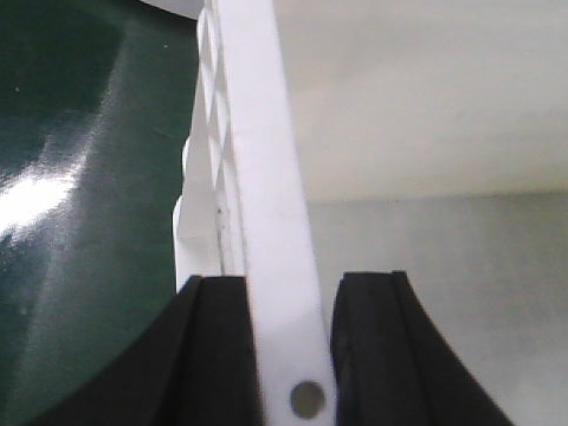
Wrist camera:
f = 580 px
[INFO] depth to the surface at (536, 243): 37.8 cm.
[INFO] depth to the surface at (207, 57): 20.0 cm.
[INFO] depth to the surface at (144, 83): 45.2 cm.
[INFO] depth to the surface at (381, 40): 21.2 cm.
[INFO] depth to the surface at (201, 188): 28.9 cm.
